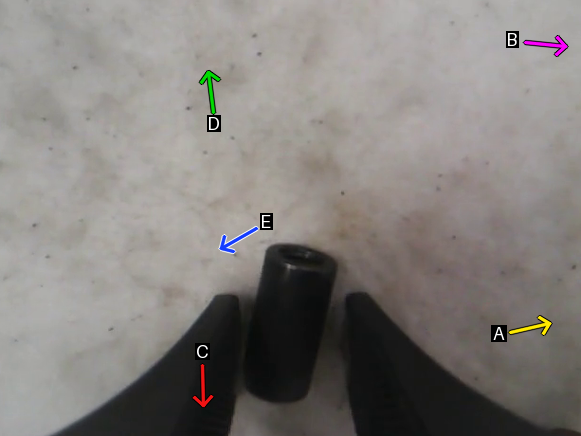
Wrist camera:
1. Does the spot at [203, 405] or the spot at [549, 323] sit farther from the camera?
The spot at [549, 323].
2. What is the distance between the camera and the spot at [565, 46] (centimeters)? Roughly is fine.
11cm.
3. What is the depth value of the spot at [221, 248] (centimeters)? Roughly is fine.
12cm.
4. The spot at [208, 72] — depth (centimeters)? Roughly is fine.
11cm.
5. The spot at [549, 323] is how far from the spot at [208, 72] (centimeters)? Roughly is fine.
11cm.
